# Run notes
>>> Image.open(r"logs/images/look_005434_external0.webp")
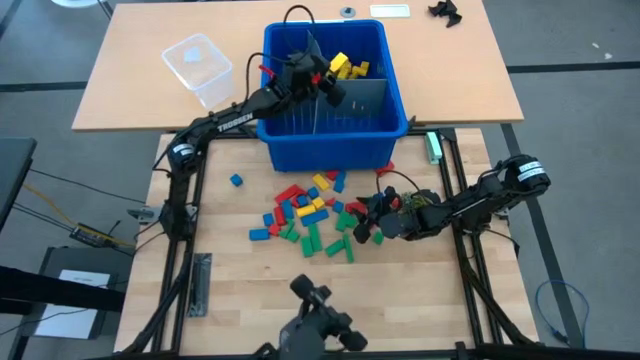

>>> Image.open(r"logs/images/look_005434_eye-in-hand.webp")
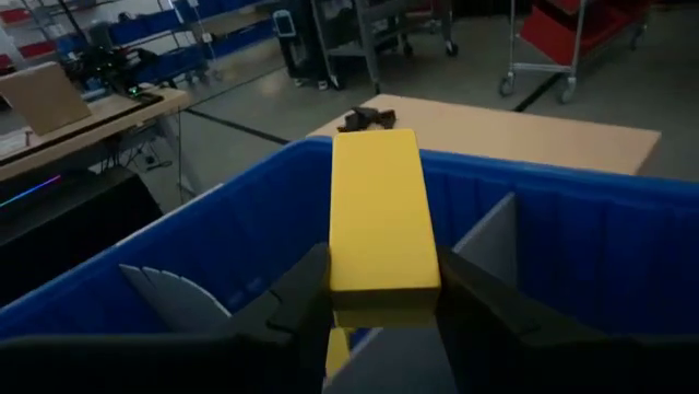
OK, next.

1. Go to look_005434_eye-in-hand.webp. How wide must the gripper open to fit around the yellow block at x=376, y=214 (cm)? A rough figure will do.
3
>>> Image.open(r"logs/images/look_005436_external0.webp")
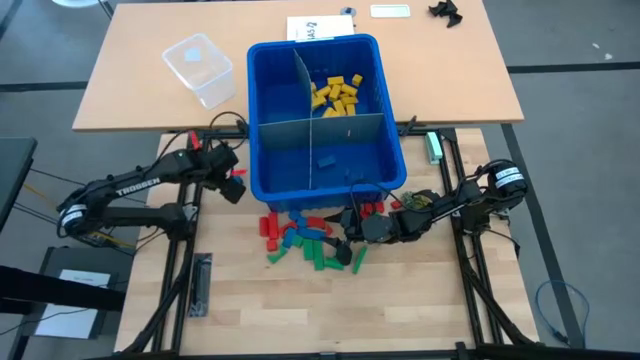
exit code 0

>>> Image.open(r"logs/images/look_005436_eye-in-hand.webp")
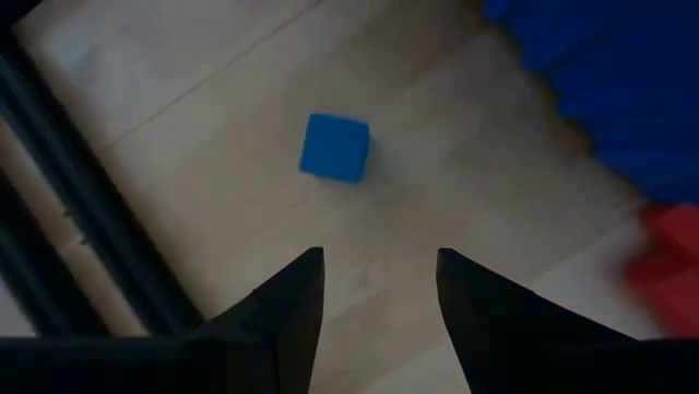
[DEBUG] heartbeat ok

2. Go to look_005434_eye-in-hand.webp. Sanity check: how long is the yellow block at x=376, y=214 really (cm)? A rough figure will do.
6
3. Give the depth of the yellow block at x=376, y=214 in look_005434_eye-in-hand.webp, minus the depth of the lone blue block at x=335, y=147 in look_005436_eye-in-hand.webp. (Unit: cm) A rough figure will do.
-6
